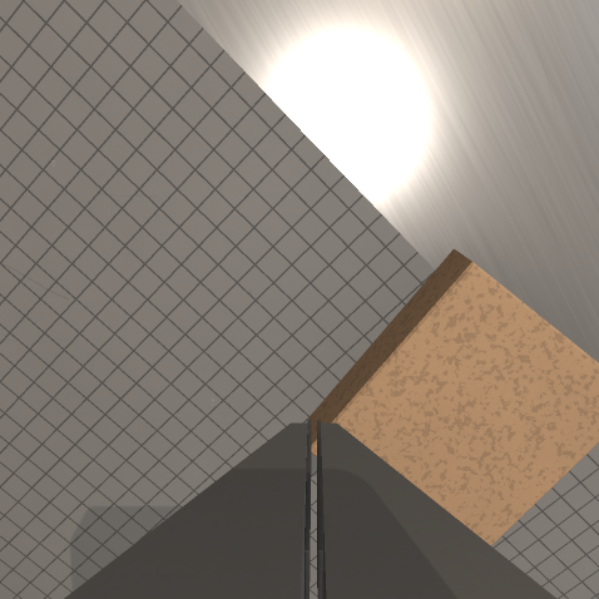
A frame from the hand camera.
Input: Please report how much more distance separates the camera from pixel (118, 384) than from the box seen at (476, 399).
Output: about 28 millimeters
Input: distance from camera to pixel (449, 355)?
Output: about 172 millimeters
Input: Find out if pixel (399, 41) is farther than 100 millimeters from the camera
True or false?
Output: true
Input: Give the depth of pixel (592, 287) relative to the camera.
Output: about 191 millimeters
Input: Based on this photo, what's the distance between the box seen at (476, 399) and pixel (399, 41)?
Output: about 115 millimeters
